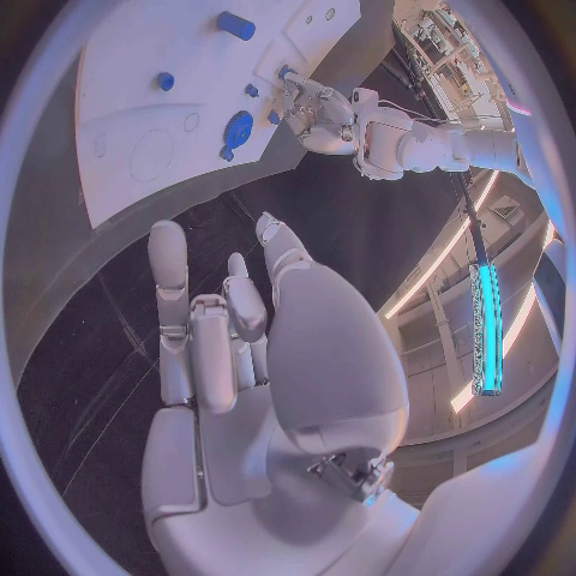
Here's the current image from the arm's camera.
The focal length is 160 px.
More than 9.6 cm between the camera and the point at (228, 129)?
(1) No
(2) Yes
(2) Yes
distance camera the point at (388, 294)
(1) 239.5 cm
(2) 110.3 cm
(2) 110.3 cm
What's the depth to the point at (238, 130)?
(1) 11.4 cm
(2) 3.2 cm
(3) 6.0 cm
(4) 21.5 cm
(4) 21.5 cm
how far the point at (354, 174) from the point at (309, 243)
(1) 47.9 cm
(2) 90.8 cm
(1) 47.9 cm
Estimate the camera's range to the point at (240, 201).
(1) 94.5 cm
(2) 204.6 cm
(1) 94.5 cm
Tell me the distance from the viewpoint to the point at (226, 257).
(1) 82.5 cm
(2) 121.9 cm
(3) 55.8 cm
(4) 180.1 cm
(1) 82.5 cm
